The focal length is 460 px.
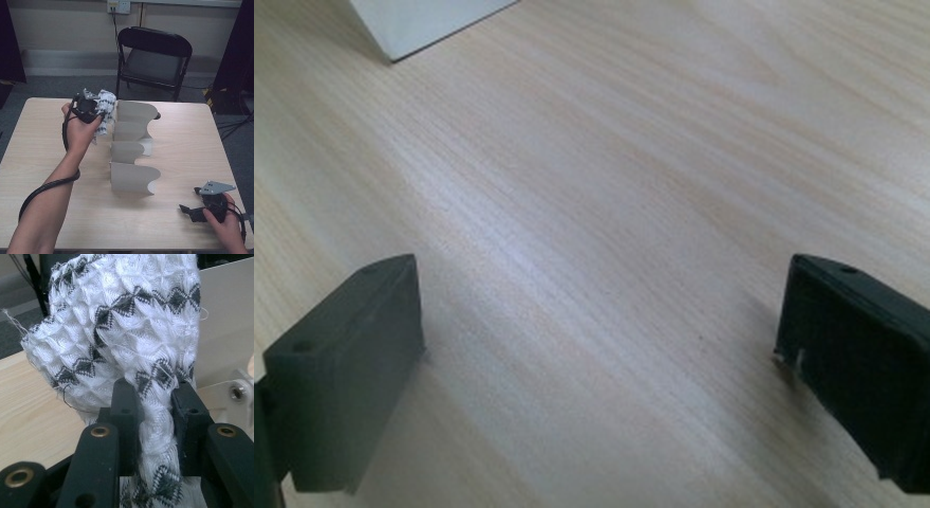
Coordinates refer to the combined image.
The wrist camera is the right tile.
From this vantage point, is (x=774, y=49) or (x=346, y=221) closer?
(x=346, y=221)

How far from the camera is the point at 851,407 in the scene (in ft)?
0.24

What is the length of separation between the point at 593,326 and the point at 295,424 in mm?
62

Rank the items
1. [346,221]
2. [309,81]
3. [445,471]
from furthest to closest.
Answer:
[309,81], [346,221], [445,471]

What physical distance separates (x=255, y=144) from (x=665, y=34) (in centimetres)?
13.3

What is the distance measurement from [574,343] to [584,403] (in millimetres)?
13

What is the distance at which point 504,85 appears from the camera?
14.2cm

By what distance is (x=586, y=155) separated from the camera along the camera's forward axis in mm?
130

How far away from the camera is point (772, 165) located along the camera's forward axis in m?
0.13

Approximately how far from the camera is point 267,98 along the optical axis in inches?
5.31

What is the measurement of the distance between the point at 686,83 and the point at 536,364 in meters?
0.10

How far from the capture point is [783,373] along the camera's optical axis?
103mm

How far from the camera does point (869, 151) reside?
135 mm

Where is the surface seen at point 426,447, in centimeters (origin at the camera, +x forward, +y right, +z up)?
(9.1, -3.4, -3.9)

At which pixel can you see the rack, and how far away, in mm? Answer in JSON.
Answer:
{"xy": [419, 24], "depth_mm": 148}

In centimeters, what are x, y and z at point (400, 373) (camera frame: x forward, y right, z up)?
(8.1, -3.5, -2.2)

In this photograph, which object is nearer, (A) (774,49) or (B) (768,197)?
(B) (768,197)

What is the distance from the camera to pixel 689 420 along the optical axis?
0.319 ft
